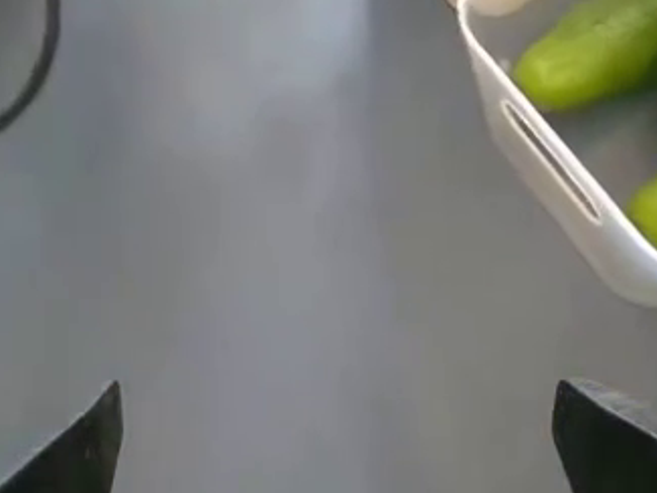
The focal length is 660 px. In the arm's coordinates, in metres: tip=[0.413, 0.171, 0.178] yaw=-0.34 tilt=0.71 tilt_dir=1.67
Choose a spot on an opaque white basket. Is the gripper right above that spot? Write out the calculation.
Opaque white basket: at (615, 142)
Where the gripper would land: (465, 464)
Error right in the picture ≈ 0.073 m
Error up in the picture ≈ 0.137 m
Picture right, in the arm's axes = (cos(yaw), sin(yaw)) = (cos(-0.34), sin(-0.34)) = (0.943, -0.333)
Picture up, in the arm's axes = (-sin(yaw), cos(yaw)) = (0.333, 0.943)
Move = error right · picture right + error up · picture up = 0.073 · (0.943, -0.333) + 0.137 · (0.333, 0.943) = (0.114, 0.105) m
Goal = tip + move = (0.413, 0.171) + (0.114, 0.105) = (0.527, 0.276) m
Length of the move = √(0.114² + 0.105²) = 0.155 m
Lined up (within 0.02 m)? 0.155 ≥ 0.02, so no
